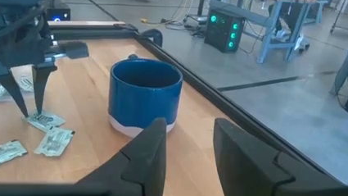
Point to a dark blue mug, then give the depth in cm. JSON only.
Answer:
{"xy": [145, 96], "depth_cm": 33.5}

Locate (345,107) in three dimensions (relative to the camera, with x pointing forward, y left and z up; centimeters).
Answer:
(249.0, -156.9, -8.1)

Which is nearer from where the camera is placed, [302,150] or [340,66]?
[302,150]

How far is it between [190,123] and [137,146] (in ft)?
1.132

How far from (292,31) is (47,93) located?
3.517m

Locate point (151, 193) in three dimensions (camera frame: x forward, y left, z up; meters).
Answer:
(0.070, 0.006, -0.025)

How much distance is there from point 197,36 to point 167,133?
3.585m

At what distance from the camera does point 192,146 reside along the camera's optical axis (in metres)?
0.371

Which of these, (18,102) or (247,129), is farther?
(247,129)

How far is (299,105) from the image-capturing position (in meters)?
2.385

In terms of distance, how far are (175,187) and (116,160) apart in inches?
9.58

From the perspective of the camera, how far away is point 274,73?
2.969 meters

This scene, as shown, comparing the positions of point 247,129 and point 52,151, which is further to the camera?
point 247,129

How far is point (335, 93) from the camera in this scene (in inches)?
107.38

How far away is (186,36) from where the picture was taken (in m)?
3.755

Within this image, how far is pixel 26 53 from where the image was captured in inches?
11.82

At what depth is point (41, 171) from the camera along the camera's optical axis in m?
0.289

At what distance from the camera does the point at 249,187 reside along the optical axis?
7.3cm
